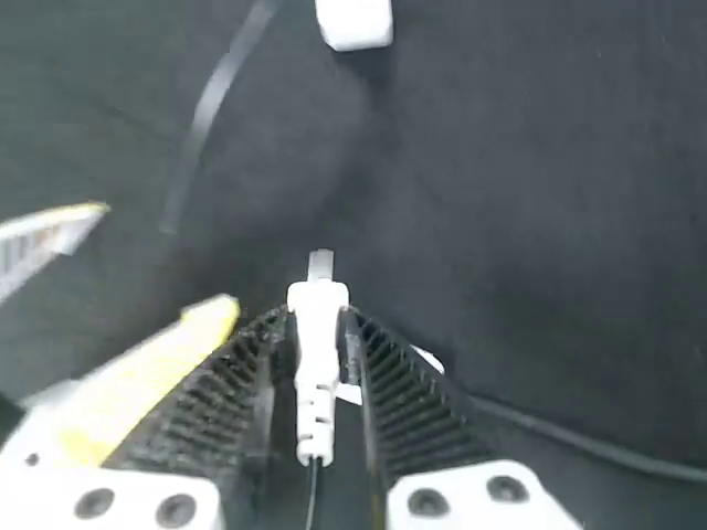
More than 410 mm between the camera and the point at (103, 109)?
=> nope
Find the distance between the point at (103, 109) and the point at (192, 464).
=> 205 mm
Between the point at (192, 464) and the point at (512, 64), which is nearer the lens?
=> the point at (192, 464)
What is the distance between the camera and the point at (349, 256)?
=> 228 mm
i need the depth for the point at (151, 325)
=> 231 mm
